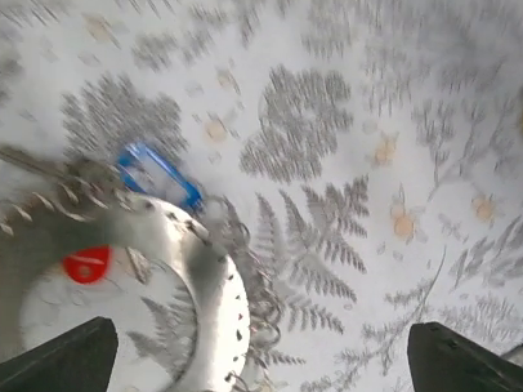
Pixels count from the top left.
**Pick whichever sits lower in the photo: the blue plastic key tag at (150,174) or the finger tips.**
The finger tips.

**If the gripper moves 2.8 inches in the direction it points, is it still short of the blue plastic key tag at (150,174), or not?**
Yes.

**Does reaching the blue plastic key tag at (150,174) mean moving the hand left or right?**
Left.

